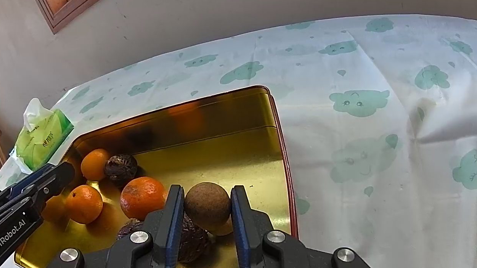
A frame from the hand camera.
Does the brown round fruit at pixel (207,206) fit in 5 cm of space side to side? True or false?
True
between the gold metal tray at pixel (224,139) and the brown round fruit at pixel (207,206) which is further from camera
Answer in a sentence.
Of the gold metal tray at pixel (224,139) and the brown round fruit at pixel (207,206), the camera is farther from the gold metal tray.
